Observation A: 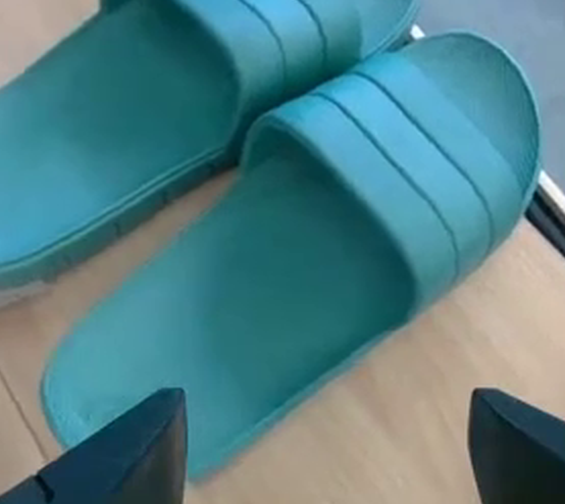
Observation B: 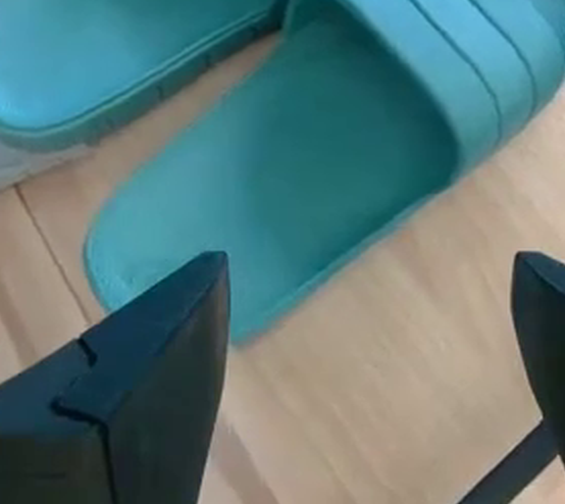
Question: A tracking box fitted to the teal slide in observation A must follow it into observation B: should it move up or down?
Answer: Up

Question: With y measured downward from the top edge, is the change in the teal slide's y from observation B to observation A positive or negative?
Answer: Positive

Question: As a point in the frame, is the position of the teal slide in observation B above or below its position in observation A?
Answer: Above

